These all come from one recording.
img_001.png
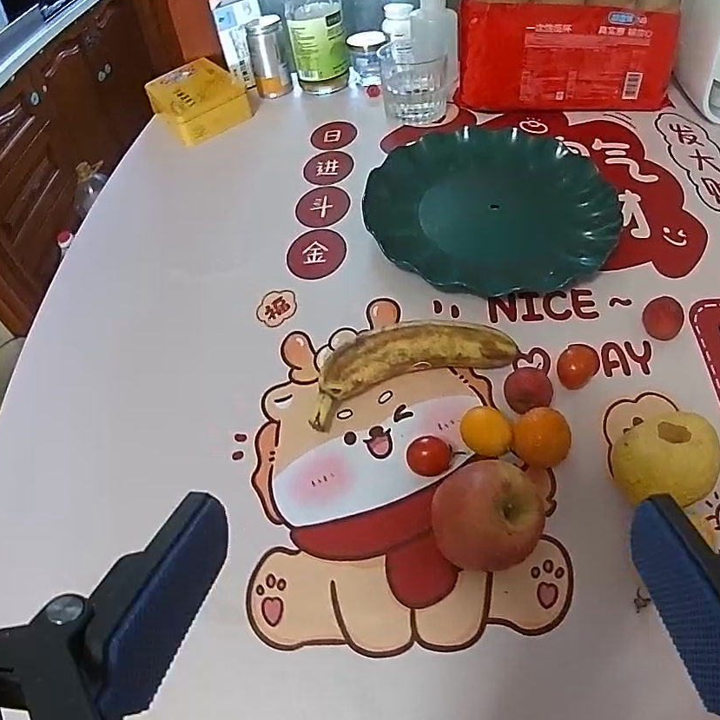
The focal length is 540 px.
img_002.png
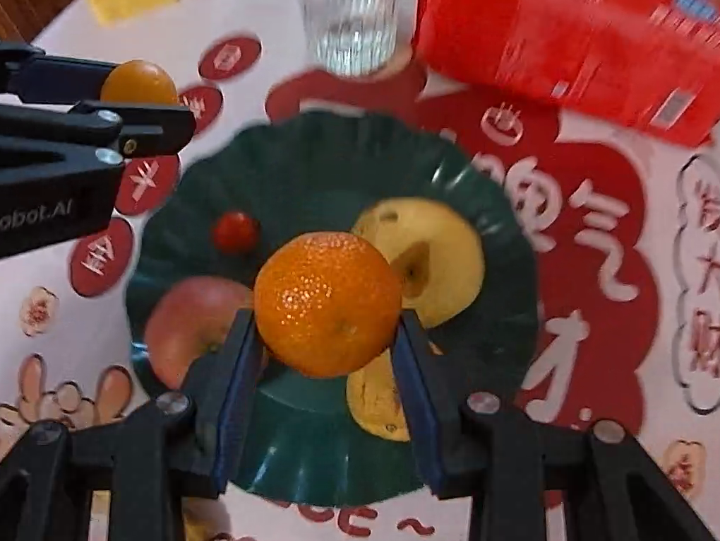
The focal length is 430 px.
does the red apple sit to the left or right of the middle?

Left

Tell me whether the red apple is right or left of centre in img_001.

Right

